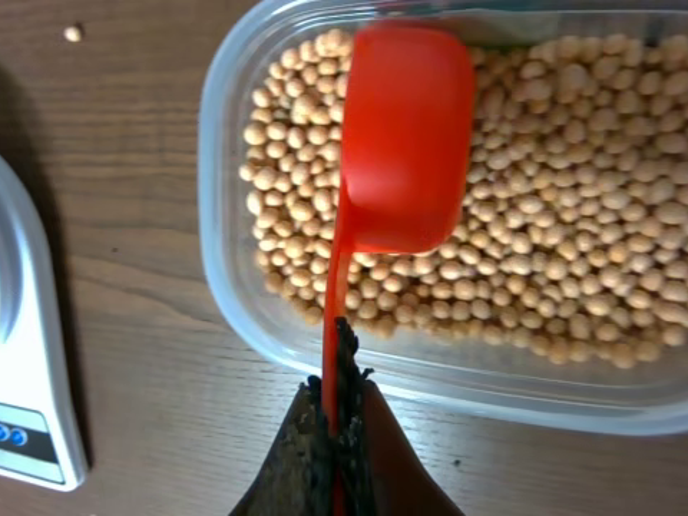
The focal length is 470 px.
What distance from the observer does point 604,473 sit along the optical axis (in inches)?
8.02

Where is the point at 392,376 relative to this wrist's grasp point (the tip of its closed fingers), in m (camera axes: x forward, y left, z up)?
(0.052, -0.019, -0.003)

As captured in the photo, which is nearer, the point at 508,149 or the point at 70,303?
the point at 508,149

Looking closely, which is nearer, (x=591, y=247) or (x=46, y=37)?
(x=591, y=247)

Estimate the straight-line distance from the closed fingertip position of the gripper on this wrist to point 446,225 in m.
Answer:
0.06

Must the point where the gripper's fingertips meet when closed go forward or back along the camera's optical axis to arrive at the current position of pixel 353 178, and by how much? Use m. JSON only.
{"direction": "forward", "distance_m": 0.022}

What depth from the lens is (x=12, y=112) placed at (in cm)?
24.1

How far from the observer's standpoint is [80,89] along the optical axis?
0.23m

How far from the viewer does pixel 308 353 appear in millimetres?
149

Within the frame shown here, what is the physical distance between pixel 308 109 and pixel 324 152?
0.53 inches

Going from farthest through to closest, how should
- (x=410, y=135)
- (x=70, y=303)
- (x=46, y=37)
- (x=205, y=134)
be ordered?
1. (x=70, y=303)
2. (x=46, y=37)
3. (x=205, y=134)
4. (x=410, y=135)

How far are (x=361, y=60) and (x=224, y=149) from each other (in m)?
0.05

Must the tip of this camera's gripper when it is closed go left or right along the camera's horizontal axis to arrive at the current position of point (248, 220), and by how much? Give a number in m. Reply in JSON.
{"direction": "left", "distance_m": 0.027}

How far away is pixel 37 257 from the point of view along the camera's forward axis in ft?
0.78

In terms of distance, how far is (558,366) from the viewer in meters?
0.14

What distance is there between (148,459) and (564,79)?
283mm

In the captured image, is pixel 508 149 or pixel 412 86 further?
pixel 508 149

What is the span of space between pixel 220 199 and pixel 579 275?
114 mm

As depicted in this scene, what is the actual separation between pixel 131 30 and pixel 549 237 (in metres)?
0.20

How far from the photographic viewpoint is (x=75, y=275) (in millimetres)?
255

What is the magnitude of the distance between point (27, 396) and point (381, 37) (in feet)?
0.88

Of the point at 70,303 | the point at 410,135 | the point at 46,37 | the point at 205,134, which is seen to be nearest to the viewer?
the point at 410,135

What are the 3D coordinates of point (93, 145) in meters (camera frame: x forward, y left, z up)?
(0.232, 0.129, 0.058)

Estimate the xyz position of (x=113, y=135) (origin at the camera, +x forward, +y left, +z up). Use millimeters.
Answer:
(228, 116, 62)

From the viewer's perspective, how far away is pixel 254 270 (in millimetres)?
154

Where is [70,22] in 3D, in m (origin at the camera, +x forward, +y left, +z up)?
(0.220, 0.134, 0.116)

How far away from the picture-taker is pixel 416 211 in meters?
0.12
